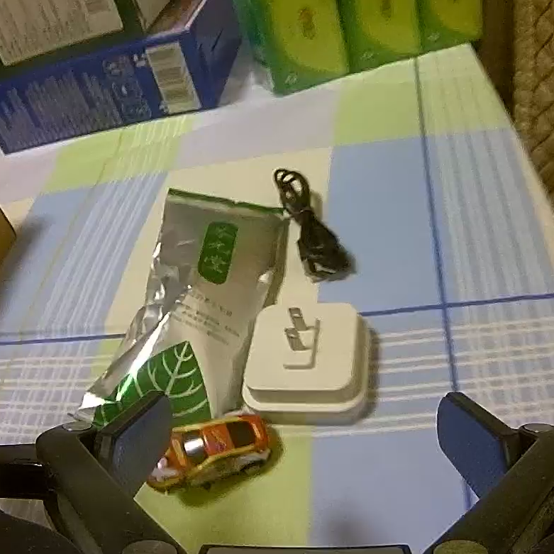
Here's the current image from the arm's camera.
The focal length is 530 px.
Side to side, the width of the white charger at x=307, y=367 is about 0.062 m.
The small toy car sits 0.238 m from the camera.
The direct distance between the small toy car at x=213, y=450 and the white charger at x=307, y=367 works out to 0.062 m.
